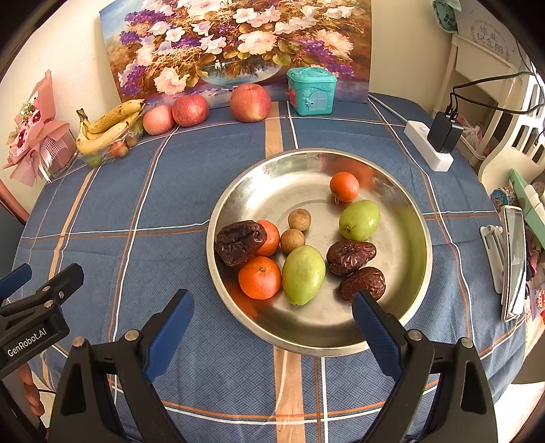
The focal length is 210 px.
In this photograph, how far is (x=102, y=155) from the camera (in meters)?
0.32

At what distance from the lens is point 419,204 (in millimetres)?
234

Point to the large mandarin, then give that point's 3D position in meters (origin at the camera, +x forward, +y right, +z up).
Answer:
(260, 278), at (0.176, -0.010, -0.038)

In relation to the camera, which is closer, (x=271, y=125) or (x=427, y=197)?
(x=427, y=197)

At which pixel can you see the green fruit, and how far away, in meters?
(303,274), 0.172 meters

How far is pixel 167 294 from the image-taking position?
204 mm

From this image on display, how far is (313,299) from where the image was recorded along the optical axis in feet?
0.63

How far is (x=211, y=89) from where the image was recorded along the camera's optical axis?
36.2 cm

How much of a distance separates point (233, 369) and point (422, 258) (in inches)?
8.50

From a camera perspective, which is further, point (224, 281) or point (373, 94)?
point (373, 94)

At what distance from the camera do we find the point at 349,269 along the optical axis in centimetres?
17.9

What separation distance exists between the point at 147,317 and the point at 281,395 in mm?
163

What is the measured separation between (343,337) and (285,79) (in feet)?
1.50

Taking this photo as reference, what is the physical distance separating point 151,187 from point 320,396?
0.35 metres

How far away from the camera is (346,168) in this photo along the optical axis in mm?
248

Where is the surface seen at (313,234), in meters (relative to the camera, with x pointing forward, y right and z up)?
(0.229, 0.046, -0.001)

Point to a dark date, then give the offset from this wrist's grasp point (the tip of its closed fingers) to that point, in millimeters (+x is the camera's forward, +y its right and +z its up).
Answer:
[240,242], offset (42, -27, 30)

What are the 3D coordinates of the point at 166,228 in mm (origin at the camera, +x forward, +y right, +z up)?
(248, -137, 8)

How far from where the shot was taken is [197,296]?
201 millimetres

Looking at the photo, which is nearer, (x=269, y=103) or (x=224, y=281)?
(x=224, y=281)
